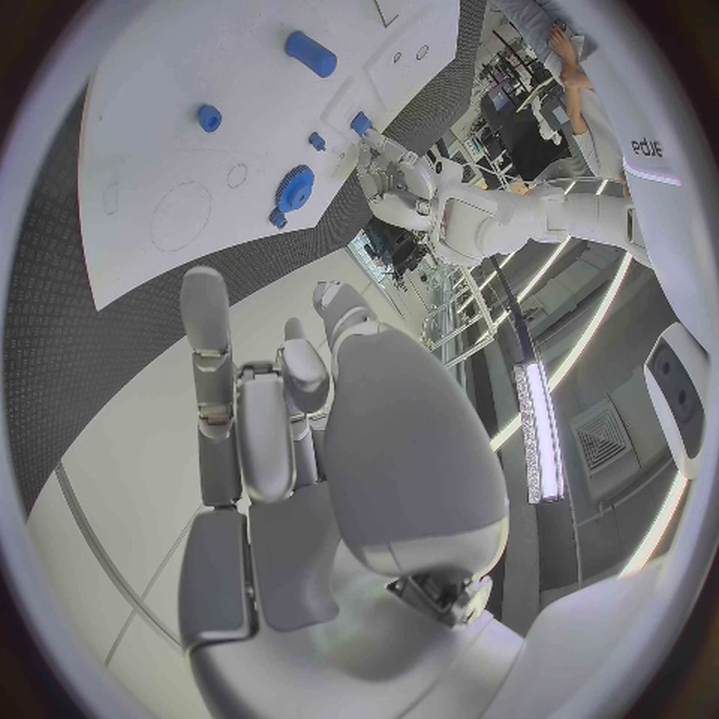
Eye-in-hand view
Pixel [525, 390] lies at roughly 50.0 cm from the camera.
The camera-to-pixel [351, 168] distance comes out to 30.3 cm.
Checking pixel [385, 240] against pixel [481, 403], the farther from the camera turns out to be pixel [481, 403].
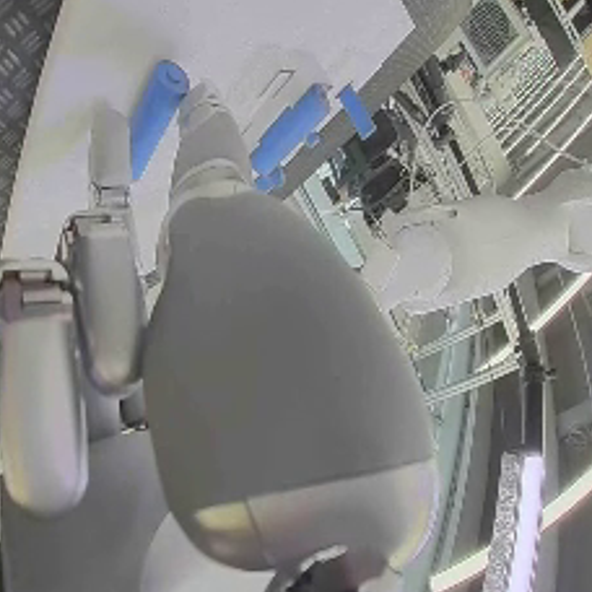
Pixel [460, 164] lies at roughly 83.7 cm from the camera.
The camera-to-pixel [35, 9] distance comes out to 5.9 cm.
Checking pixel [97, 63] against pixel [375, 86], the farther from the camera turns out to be pixel [375, 86].
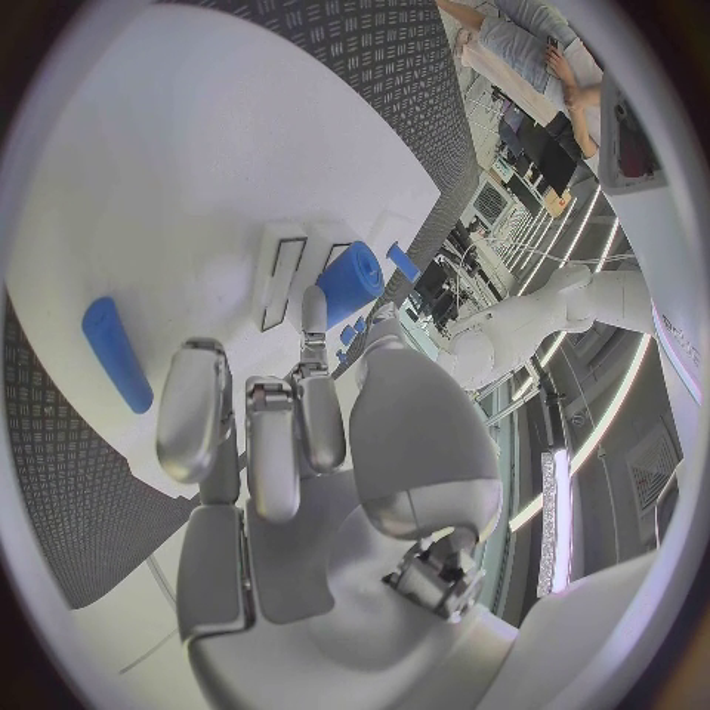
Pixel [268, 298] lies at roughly 10.9 cm from the camera.
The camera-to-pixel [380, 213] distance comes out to 16.2 cm.
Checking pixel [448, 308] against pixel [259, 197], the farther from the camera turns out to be pixel [448, 308].
